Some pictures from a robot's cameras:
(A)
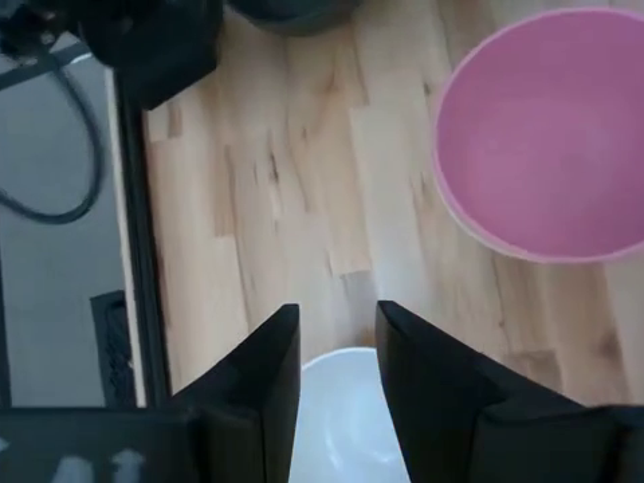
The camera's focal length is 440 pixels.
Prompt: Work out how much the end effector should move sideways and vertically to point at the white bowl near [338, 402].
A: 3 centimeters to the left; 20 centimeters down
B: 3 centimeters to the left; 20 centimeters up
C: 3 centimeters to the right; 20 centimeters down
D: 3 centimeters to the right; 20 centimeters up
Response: C

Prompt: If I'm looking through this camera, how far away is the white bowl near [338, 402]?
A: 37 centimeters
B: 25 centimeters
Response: A

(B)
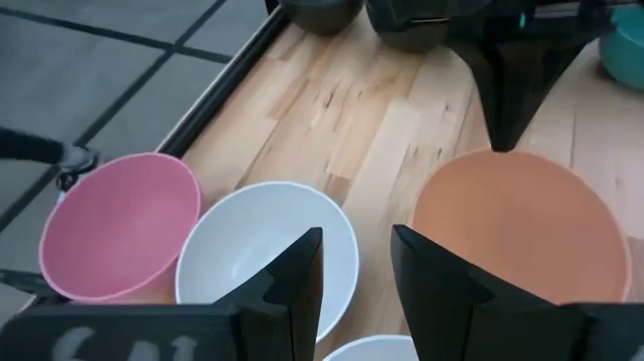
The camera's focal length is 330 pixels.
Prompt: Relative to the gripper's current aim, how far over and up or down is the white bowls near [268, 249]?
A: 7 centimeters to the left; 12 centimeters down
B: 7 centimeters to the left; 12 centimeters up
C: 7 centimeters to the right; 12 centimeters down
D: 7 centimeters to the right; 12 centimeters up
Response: A

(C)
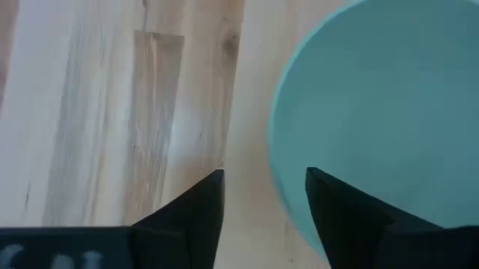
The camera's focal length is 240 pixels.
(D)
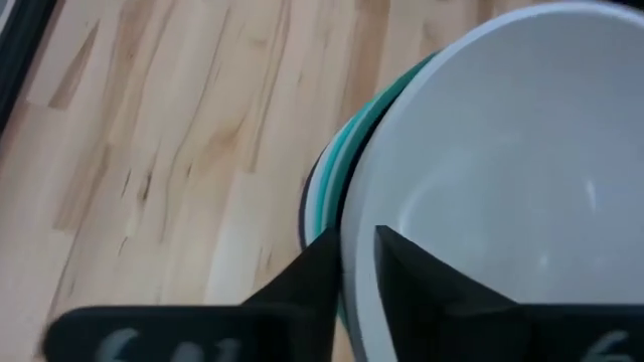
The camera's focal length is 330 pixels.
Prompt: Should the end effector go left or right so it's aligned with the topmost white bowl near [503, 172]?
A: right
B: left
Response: A

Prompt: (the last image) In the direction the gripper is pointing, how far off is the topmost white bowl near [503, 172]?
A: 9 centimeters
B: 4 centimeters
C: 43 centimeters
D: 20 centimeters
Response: B

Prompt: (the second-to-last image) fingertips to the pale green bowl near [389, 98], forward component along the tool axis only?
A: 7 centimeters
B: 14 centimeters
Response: A

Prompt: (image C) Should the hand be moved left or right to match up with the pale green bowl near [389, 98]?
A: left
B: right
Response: B

